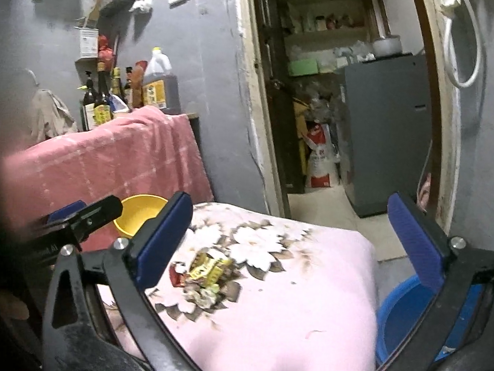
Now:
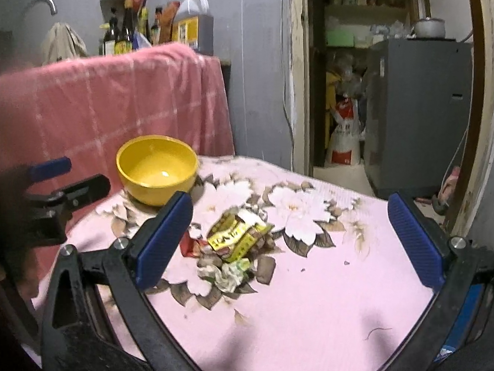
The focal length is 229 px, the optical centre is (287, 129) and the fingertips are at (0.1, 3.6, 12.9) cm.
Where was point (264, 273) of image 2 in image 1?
[232, 294]
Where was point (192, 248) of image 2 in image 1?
[179, 280]
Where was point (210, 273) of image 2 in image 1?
[191, 296]
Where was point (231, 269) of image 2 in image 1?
[206, 292]
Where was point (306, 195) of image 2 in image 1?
[264, 232]
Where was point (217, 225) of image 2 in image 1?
[195, 262]
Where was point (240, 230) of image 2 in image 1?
[211, 264]
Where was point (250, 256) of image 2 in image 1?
[221, 282]
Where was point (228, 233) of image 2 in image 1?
[203, 267]
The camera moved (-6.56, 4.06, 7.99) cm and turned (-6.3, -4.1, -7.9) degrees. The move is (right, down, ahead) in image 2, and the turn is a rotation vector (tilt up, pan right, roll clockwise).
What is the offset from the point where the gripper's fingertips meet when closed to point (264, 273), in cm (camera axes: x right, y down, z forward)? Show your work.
Same point in image 1: (232, 294)
Lens distortion: too large to triangulate
Estimated depth ~ 21.0 cm
Right of the camera ~ -2.5 cm
Down from the camera ~ 15.5 cm
From the fingertips = (right, down, depth) - fingertips = (-2.5, 15.5, 21.0) - (0.1, 3.6, 12.9) = (-2.6, 11.9, 8.1) cm
If I closed now, would that point be between the fingertips? no
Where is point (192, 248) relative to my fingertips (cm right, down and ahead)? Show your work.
Same point in image 1: (179, 280)
Lens distortion: too large to triangulate
Estimated depth ~ 23.1 cm
Right of the camera ~ -11.4 cm
Down from the camera ~ 14.3 cm
From the fingertips = (right, down, depth) - fingertips = (-11.4, 14.3, 23.1) - (0.1, 3.6, 12.9) = (-11.5, 10.7, 10.2) cm
If I closed now, would that point be between the fingertips? no
